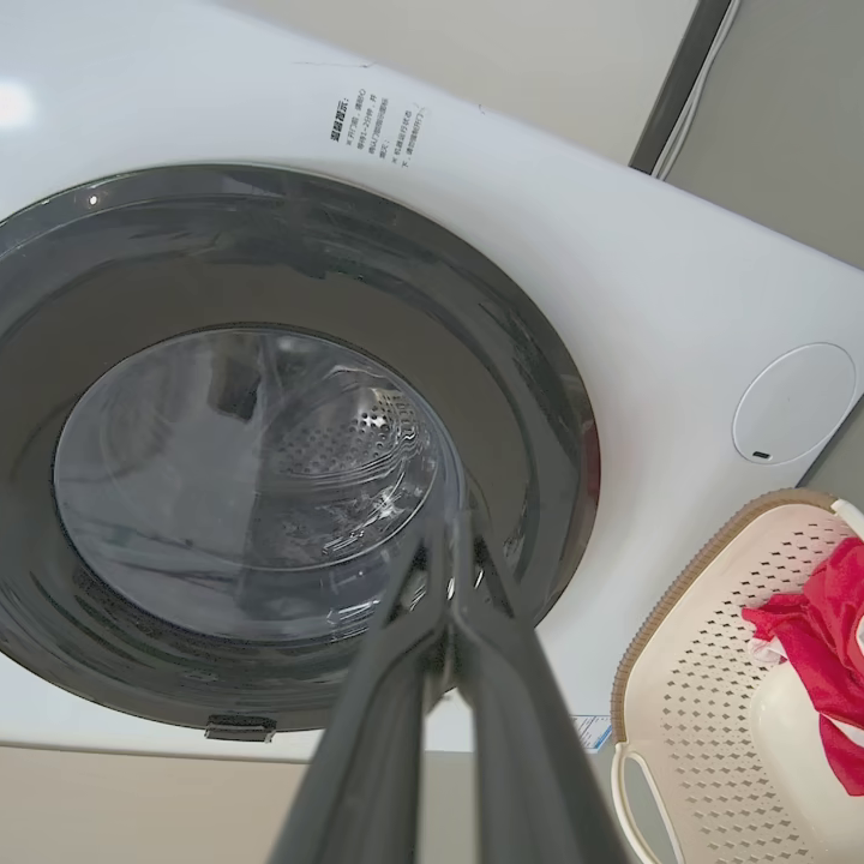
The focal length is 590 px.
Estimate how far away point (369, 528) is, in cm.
53.8
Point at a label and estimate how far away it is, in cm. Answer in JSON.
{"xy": [377, 121], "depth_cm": 33.6}
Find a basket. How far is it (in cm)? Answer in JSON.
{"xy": [713, 715], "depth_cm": 55.8}
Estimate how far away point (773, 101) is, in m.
0.715
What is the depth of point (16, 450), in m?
0.398
